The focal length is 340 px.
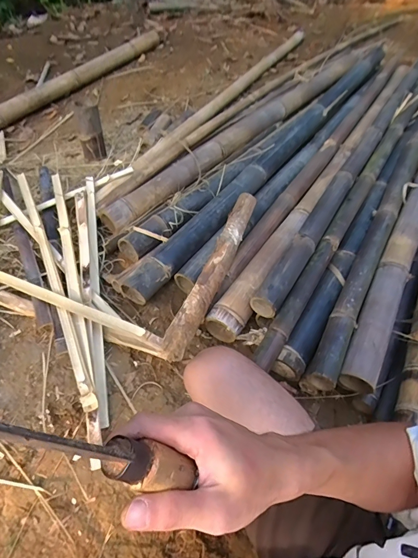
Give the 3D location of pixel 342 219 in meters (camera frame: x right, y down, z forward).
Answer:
(0.444, -0.199, 1.130)

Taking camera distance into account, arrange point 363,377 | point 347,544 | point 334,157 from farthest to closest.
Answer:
point 334,157
point 363,377
point 347,544

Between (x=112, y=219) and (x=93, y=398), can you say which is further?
(x=112, y=219)

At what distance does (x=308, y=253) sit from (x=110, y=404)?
2.238 ft

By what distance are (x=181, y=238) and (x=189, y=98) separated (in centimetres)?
125.9

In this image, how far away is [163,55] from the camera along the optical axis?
2346mm

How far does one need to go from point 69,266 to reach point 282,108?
4.933ft

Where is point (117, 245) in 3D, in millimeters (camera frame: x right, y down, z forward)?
(-298, -108, 1109)

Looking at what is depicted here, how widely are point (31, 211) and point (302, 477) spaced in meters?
1.175

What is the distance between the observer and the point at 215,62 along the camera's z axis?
240.7 centimetres

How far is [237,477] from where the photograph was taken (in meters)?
0.234

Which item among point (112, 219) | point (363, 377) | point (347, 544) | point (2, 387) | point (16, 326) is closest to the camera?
point (347, 544)

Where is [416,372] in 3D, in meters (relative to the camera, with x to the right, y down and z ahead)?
(0.483, 0.217, 0.789)

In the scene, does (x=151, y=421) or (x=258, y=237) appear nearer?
(x=151, y=421)

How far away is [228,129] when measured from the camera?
60.74 inches

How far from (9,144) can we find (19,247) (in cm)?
80.8

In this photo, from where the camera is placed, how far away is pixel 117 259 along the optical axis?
1125 millimetres

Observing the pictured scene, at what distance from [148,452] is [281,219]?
1088 mm

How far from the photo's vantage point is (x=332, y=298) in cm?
96.3

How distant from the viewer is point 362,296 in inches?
35.50

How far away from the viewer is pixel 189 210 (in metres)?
1.197

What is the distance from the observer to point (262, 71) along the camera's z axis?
2.297 m

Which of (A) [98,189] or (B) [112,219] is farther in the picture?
(A) [98,189]
